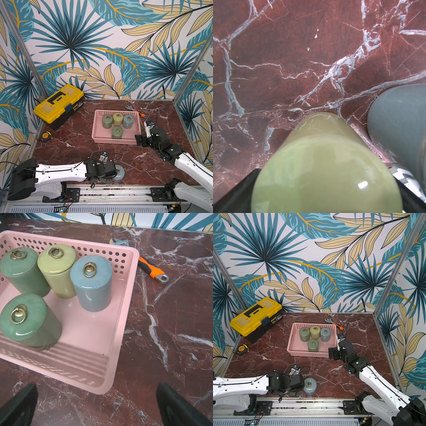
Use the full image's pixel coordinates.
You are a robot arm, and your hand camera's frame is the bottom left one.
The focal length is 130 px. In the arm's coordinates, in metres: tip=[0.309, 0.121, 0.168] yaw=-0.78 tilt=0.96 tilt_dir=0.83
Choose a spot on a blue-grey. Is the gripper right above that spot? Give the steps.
Blue-grey: at (91, 282)
Going straight down, the gripper lands at: (99, 390)
Error right in the picture ≈ -0.011 m
Error up in the picture ≈ 0.154 m
Picture right, in the arm's axes = (cos(yaw), sin(yaw)) = (cos(-0.78), sin(-0.78)) = (0.711, -0.703)
Picture up, in the arm's axes = (-sin(yaw), cos(yaw)) = (0.703, 0.711)
Move = error right × picture right + error up × picture up = -0.011 × (0.711, -0.703) + 0.154 × (0.703, 0.711) = (0.100, 0.117) m
New position = tip + move = (0.309, 0.121) + (0.100, 0.117) = (0.409, 0.238) m
Distance to move = √(0.100² + 0.117²) = 0.154 m
Lined up (within 0.02 m)? 0.154 ≥ 0.02, so no
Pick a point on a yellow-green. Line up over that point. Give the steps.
Yellow-green: at (57, 267)
Going straight down, the gripper lands at: (99, 390)
Error right in the picture ≈ -0.077 m
Error up in the picture ≈ 0.192 m
Picture right, in the arm's axes = (cos(yaw), sin(yaw)) = (cos(-0.78), sin(-0.78)) = (0.711, -0.703)
Picture up, in the arm's axes = (-sin(yaw), cos(yaw)) = (0.703, 0.711)
Move = error right × picture right + error up × picture up = -0.077 × (0.711, -0.703) + 0.192 × (0.703, 0.711) = (0.080, 0.191) m
New position = tip + move = (0.309, 0.121) + (0.080, 0.191) = (0.389, 0.312) m
Distance to move = √(0.080² + 0.191²) = 0.207 m
Lined up to begin with (within 0.02 m)? 0.207 ≥ 0.02, so no
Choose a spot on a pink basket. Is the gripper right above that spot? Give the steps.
Pink basket: at (126, 304)
Going straight down, the gripper lands at: (99, 390)
Error right in the picture ≈ 0.044 m
Error up in the picture ≈ 0.116 m
Picture right, in the arm's axes = (cos(yaw), sin(yaw)) = (cos(-0.78), sin(-0.78)) = (0.711, -0.703)
Picture up, in the arm's axes = (-sin(yaw), cos(yaw)) = (0.703, 0.711)
Move = error right × picture right + error up × picture up = 0.044 × (0.711, -0.703) + 0.116 × (0.703, 0.711) = (0.113, 0.052) m
New position = tip + move = (0.309, 0.121) + (0.113, 0.052) = (0.422, 0.173) m
Distance to move = √(0.113² + 0.052²) = 0.124 m
Lined up (within 0.02 m)? 0.124 ≥ 0.02, so no
